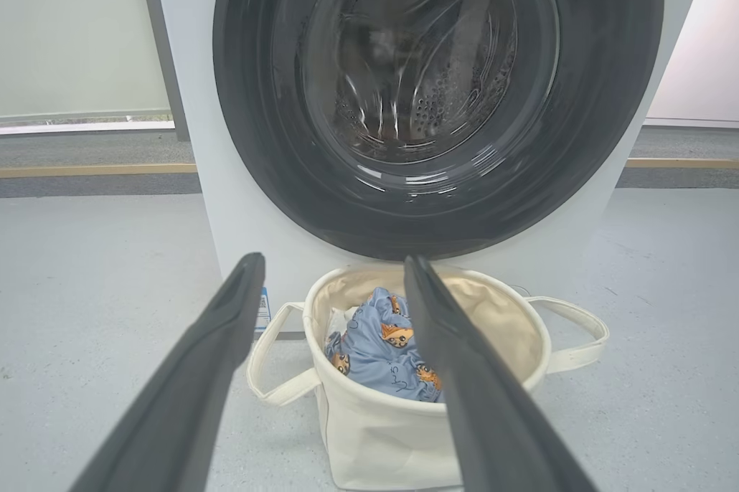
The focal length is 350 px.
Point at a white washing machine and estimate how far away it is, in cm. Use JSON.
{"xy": [417, 105], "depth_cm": 49.2}
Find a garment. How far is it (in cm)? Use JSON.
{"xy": [372, 353], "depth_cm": 47.9}
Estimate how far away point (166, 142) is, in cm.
135.6
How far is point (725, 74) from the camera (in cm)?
134.1
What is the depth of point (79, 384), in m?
0.621
